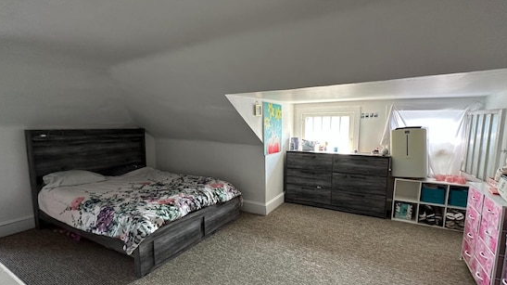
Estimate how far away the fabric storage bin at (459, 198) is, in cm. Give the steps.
Edges: (459, 186), (459, 207)
Real span ≈ 28.0 cm
Apparent span = 207 - 186 = 21 px
Focal length ≈ 240 px
Depth = focal length * real span / apparent span = 240 * 28.0 / 21 = 320.0 cm
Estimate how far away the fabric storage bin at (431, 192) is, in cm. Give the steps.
Edges: (420, 193), (445, 193)
Real span ≈ 34.7 cm
Apparent span = 445 - 420 = 25 px
Depth = focal length * real span / apparent span = 240 * 34.7 / 25 = 333.1 cm
